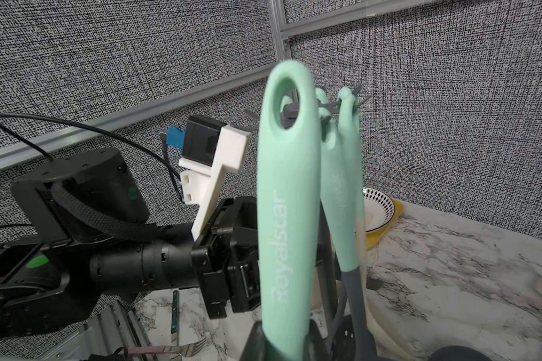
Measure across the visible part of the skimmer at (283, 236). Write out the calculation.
Actual size ≈ 1.7 cm
Edge pixels: (258, 236), (317, 236)
Size in pixels = 317 - 258 = 59 px
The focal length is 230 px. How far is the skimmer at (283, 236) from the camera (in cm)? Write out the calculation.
Depth = focal length * actual size / size in pixels = 230 * 1.7 / 59 = 6.6 cm
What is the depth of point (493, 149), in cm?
53.5
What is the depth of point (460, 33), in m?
0.484
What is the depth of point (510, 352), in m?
0.374
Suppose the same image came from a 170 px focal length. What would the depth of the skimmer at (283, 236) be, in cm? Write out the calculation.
Depth = focal length * actual size / size in pixels = 170 * 1.7 / 59 = 4.9 cm
